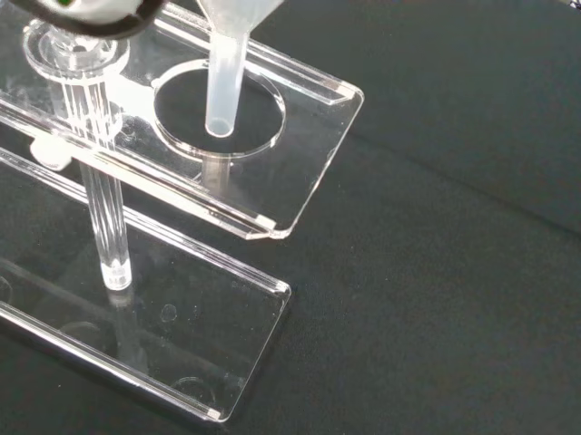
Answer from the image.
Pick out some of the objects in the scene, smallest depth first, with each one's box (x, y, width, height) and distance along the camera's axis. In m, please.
- clear plastic tube: [50, 28, 82, 262], 0.186 m
- clear acrylic rack: [0, 0, 363, 421], 0.342 m

